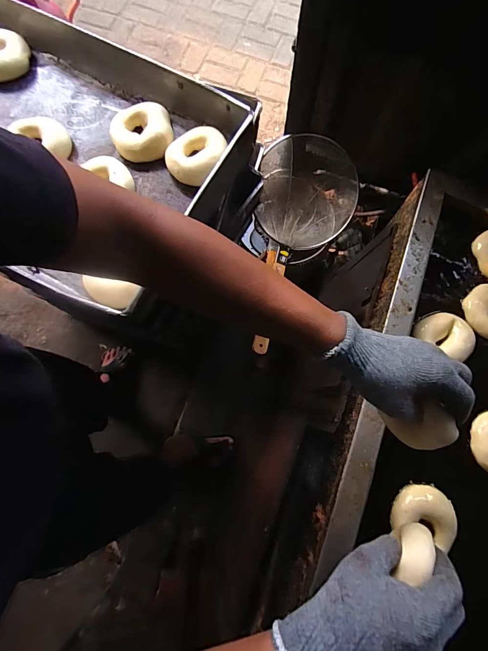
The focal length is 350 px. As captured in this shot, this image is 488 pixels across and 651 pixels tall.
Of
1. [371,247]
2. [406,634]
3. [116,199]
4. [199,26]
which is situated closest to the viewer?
[116,199]

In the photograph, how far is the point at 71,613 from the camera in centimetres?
118.1

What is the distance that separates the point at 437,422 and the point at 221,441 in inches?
36.58

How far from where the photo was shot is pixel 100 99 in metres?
0.591

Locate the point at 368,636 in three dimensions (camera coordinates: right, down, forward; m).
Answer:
(0.102, 0.254, 0.296)

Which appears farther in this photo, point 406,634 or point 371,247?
point 371,247

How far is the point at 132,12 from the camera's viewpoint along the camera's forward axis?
198.2 cm

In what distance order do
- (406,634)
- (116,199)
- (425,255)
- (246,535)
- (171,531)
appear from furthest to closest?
(171,531) → (246,535) → (425,255) → (406,634) → (116,199)

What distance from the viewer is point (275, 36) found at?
5.883 ft

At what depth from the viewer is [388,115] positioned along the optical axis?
1.004m

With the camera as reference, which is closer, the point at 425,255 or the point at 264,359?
the point at 425,255

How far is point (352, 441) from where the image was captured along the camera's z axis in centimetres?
50.7

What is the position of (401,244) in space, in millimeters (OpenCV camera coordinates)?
(281, -147, 603)

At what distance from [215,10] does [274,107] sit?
0.820 metres

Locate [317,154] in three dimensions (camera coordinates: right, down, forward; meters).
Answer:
(0.244, -0.573, 1.118)

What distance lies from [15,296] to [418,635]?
167.3 centimetres

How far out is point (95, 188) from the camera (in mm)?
257

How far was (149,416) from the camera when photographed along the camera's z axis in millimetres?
1280

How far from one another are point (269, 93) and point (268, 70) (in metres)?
0.115

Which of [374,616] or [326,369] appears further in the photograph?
[326,369]

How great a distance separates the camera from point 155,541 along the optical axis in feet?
3.662

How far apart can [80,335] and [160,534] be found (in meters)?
0.800

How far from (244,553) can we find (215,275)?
0.931 metres
